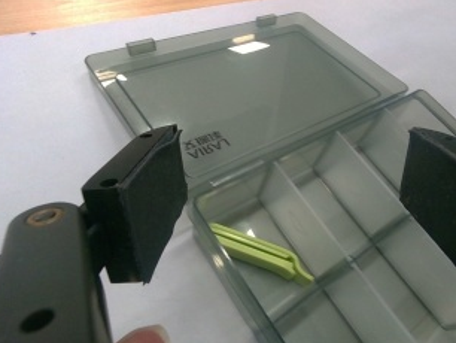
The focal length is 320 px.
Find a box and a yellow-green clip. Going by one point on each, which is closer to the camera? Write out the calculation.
Box: at (295, 117), depth ≈ 25.0 cm
Yellow-green clip: at (248, 248), depth ≈ 17.2 cm
Compare the depths: 17.2 < 25.0
Closer to the camera: yellow-green clip
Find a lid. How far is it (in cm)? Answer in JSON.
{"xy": [254, 82], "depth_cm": 25.9}
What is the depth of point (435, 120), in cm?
24.1
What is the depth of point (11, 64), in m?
0.210
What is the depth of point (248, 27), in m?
0.294
